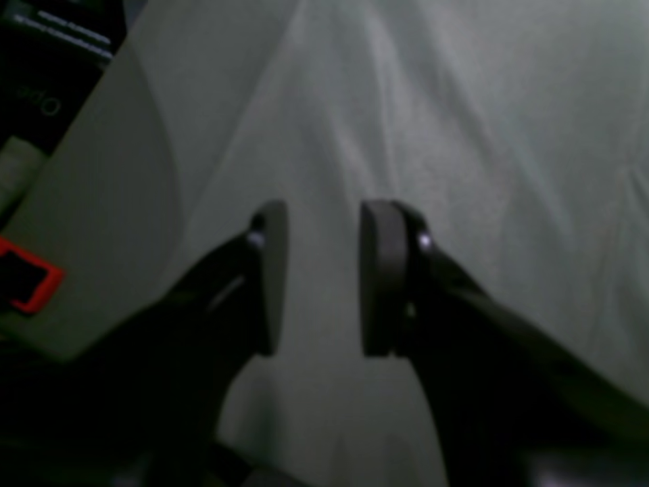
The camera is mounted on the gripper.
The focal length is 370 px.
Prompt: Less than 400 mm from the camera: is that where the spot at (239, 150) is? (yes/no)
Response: Yes.

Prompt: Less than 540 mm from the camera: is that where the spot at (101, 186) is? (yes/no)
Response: Yes.

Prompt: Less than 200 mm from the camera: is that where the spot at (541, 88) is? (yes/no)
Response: No.

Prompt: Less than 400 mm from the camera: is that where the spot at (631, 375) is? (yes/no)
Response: Yes.

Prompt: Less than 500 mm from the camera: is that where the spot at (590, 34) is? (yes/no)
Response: Yes.

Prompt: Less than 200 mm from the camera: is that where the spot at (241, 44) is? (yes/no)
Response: No.

